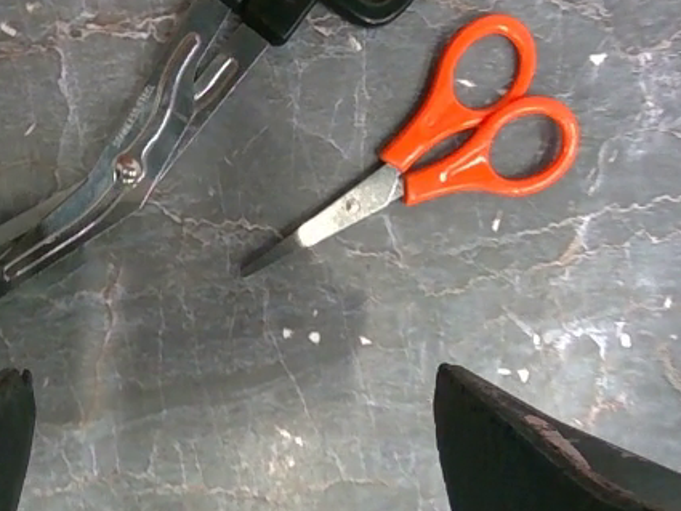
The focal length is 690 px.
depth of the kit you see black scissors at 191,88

0.157 m

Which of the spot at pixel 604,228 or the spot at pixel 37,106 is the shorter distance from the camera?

the spot at pixel 37,106

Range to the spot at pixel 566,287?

0.197 m

